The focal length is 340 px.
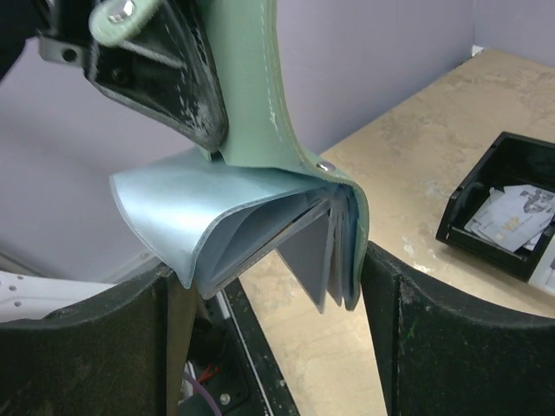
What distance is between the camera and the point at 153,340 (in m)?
0.09

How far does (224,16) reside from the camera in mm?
110

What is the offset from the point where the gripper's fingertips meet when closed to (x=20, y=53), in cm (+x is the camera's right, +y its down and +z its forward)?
(-14.9, -10.7, 4.2)

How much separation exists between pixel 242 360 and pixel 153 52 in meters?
0.47

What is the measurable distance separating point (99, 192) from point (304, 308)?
415 mm

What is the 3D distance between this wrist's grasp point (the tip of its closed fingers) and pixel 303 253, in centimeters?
1.4

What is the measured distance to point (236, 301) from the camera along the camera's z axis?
0.58 m

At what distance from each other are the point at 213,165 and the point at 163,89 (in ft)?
0.13

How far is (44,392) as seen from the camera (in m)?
0.06

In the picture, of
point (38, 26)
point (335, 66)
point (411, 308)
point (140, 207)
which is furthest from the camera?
point (335, 66)

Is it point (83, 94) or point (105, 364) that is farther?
point (83, 94)

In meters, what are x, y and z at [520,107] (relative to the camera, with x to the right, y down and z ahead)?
(0.426, -0.189, 0.602)

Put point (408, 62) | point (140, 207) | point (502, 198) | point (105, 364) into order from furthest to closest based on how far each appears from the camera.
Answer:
point (408, 62), point (502, 198), point (140, 207), point (105, 364)

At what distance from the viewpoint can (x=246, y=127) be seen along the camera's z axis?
115 millimetres

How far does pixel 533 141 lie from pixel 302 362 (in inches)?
17.50

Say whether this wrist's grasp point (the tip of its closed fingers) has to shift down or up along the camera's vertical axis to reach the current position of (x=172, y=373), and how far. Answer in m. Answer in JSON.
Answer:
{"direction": "down", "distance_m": 0.035}

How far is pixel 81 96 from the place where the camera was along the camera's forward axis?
50.4 centimetres

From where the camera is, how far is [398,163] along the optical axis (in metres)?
0.63

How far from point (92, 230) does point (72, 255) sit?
7.0cm

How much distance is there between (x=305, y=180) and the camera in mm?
121

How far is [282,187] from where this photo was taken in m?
0.12

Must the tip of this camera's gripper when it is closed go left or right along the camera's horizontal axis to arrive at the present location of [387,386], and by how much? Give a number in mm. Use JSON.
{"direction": "right", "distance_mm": 35}

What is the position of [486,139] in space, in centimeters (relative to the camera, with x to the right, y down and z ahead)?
(35.4, -12.8, 58.8)

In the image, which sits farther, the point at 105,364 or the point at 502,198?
the point at 502,198

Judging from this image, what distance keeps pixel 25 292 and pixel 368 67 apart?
66.2 centimetres

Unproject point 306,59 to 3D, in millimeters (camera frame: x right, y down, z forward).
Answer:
(42, -279, 616)

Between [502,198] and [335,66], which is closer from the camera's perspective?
[502,198]
